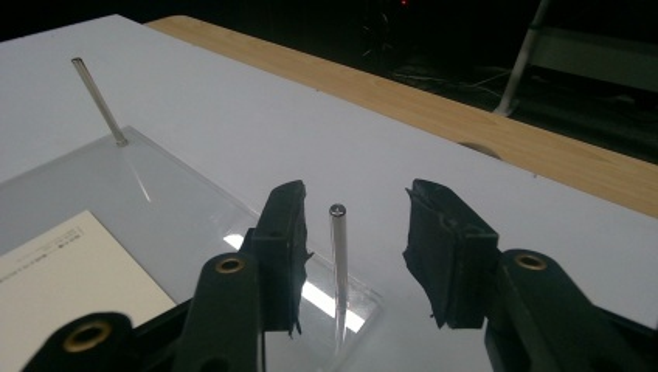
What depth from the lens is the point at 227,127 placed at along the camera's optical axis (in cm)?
28.3

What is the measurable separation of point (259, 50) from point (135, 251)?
1.126 ft

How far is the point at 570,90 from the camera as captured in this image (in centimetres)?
168.6

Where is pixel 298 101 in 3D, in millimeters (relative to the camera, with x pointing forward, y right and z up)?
(314, -27, 78)

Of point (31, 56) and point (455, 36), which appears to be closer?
point (31, 56)

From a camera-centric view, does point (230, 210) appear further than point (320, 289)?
Yes

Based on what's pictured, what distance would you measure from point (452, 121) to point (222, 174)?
0.722 feet

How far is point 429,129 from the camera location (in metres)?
0.316

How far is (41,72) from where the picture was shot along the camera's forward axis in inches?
14.18

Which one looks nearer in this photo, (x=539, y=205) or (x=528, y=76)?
(x=539, y=205)

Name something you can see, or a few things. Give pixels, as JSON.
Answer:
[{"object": "thin metal pin", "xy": [337, 272]}]

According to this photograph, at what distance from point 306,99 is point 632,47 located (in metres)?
1.449

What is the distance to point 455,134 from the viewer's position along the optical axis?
12.22 inches

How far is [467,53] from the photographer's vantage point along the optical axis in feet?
5.078

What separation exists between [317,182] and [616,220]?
0.190 m

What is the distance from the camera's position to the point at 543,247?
0.194 metres

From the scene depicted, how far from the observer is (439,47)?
1607 millimetres

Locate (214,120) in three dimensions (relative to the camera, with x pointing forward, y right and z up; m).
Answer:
(0.291, -0.098, 0.057)
